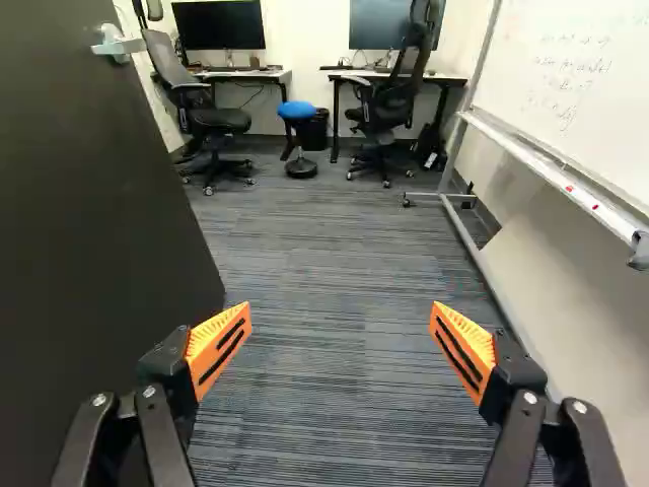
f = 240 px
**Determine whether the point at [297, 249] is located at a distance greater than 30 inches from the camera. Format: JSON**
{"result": true}

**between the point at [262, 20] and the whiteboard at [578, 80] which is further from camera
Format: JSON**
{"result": "point at [262, 20]"}

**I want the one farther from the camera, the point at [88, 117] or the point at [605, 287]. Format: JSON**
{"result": "point at [605, 287]"}

